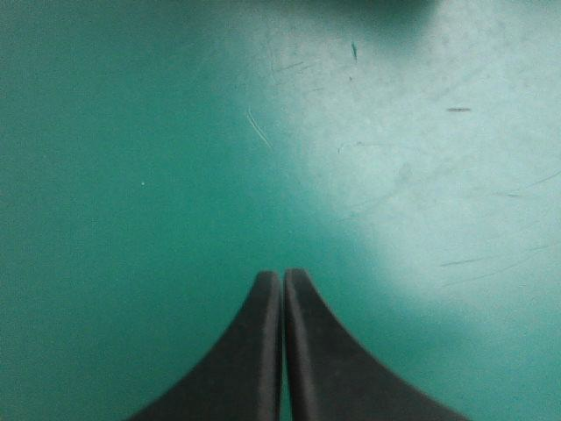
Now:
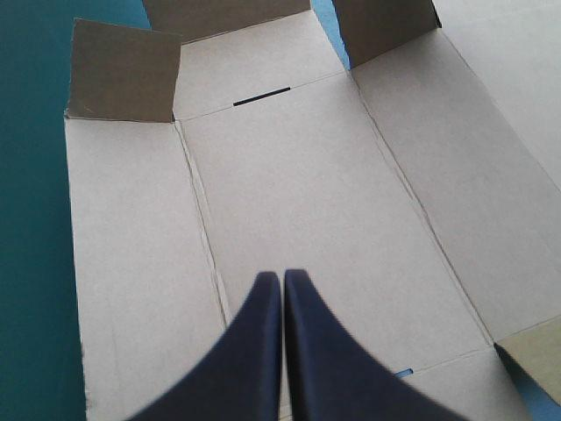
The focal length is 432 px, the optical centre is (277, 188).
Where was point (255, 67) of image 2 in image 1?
out of view
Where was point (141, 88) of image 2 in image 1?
out of view
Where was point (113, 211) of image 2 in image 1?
out of view
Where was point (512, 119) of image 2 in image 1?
out of view
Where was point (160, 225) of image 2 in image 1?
out of view
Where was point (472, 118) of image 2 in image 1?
out of view
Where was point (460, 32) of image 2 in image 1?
out of view
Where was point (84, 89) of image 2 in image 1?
out of view
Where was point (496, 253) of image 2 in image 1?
out of view
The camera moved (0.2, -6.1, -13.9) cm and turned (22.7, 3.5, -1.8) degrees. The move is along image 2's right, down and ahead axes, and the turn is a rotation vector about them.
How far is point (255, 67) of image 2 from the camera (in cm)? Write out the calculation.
Same point in image 1: out of view, so can't triangulate
Depth: about 45.9 cm
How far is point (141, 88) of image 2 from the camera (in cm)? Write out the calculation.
Same point in image 1: out of view, so can't triangulate
Depth: about 40.4 cm
